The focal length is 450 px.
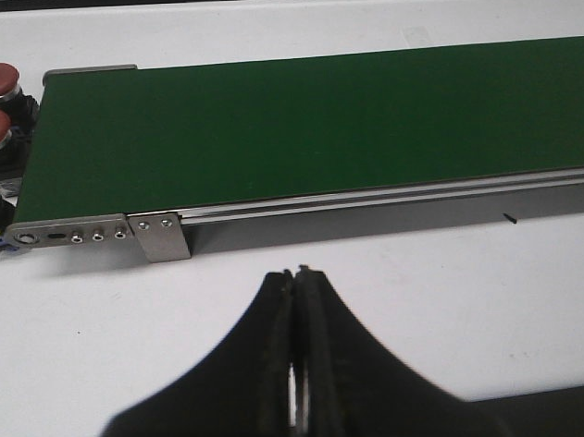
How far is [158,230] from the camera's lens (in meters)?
0.33

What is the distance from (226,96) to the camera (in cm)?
37.6

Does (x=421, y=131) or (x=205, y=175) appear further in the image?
(x=421, y=131)

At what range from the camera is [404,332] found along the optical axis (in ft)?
1.14

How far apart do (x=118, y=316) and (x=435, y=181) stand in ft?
0.84

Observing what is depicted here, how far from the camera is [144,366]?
0.33 m

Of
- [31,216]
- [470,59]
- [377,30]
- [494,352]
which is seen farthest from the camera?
[377,30]

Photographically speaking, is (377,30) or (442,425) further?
(377,30)

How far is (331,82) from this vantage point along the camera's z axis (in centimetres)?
38.7

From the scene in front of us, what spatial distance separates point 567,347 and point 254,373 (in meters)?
0.35

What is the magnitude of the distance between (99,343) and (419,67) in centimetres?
34.4

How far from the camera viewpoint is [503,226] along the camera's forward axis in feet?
1.30

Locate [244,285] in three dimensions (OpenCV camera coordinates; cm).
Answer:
(-3.7, 5.3, 36.3)

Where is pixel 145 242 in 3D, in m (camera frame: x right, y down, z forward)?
(-0.109, 0.018, 0.341)

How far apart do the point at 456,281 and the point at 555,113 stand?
0.531 feet

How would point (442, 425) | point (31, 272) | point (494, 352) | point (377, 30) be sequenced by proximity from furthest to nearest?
1. point (377, 30)
2. point (31, 272)
3. point (494, 352)
4. point (442, 425)

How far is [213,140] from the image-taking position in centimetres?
35.0

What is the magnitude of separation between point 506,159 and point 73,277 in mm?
348

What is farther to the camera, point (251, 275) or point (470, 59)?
point (470, 59)

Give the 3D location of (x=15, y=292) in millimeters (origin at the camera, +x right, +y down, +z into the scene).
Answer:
(-213, 57, 356)

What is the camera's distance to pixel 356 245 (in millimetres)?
385

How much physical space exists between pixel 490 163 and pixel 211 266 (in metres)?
0.23

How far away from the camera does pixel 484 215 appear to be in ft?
1.32
